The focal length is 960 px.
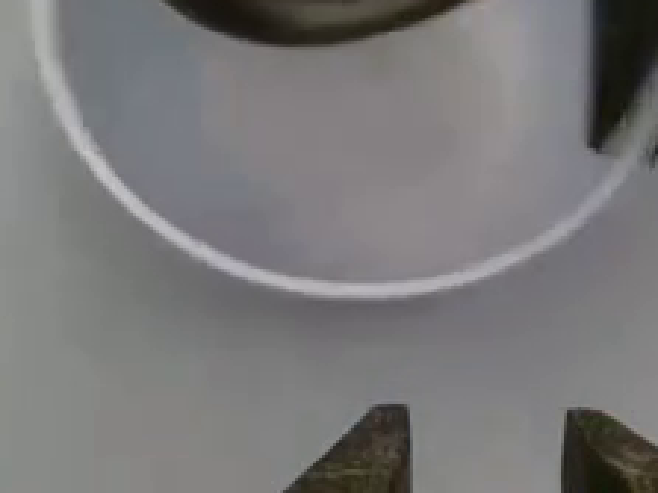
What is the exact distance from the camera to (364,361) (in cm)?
27.6

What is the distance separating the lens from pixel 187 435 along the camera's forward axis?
0.27m

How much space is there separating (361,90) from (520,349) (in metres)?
0.09

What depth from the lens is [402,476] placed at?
0.09 m

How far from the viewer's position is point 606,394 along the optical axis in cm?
27.1

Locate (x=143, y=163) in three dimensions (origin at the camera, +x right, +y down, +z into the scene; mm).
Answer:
(-54, -24, 290)

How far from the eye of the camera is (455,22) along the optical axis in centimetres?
30.6

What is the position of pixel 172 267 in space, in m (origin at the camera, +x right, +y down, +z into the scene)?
(-0.045, 0.006, 0.285)

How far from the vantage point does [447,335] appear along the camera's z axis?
0.28m

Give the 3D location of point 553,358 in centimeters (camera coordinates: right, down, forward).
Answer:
(6.6, 3.3, 27.4)

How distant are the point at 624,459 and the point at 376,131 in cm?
21.5

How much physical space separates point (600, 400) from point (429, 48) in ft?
0.40

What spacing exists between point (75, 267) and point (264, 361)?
62mm

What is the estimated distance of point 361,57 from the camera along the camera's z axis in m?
0.30

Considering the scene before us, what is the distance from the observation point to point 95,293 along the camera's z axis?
283 millimetres

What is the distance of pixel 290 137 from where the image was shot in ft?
0.97
